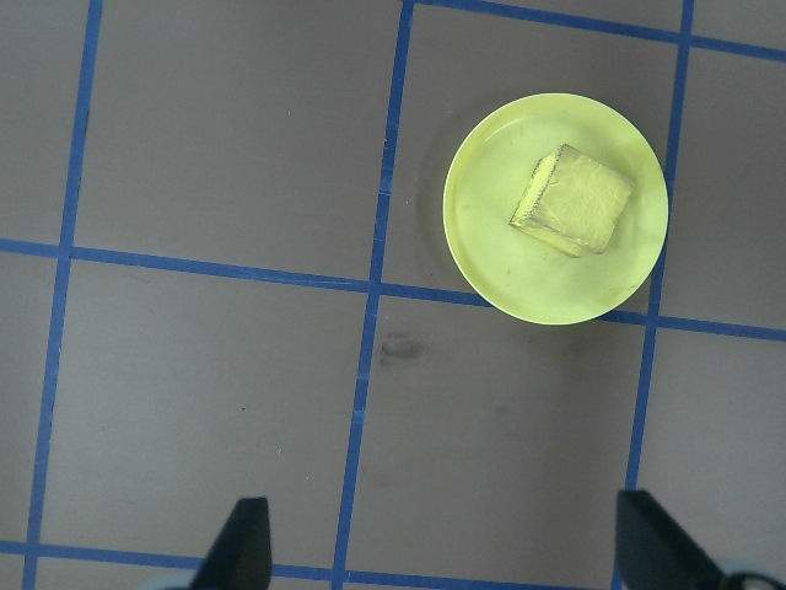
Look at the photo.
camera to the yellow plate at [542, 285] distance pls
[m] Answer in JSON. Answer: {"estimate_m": 0.469}
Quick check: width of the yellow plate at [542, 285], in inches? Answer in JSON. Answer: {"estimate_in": 7.2}
